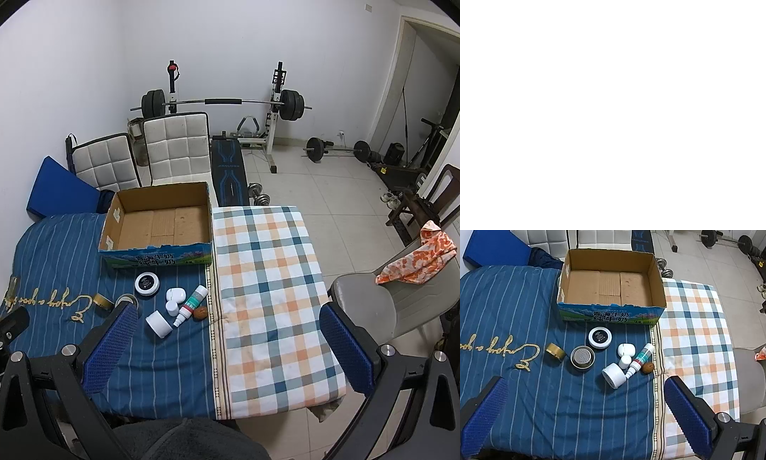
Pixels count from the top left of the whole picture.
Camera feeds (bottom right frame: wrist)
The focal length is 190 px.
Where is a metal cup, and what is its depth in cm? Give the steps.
Pixel: (582, 356)
Opposite edges: (577, 368), (588, 346)
Span in pixels = sqrt((588 - 577)^2 + (368 - 346)^2) = 25 px
Physical span ≈ 6.8 cm
Depth = focal length * physical span / span in pixels = 190 * 6.8 / 25 = 51.7 cm
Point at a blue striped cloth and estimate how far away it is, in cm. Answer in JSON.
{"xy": [510, 308], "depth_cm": 64.9}
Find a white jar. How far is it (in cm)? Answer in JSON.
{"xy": [613, 375], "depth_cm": 48.3}
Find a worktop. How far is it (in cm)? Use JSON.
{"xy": [529, 408], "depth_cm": 48.9}
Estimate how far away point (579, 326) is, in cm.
62.2
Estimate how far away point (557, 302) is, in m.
0.550
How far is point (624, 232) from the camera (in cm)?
120.7
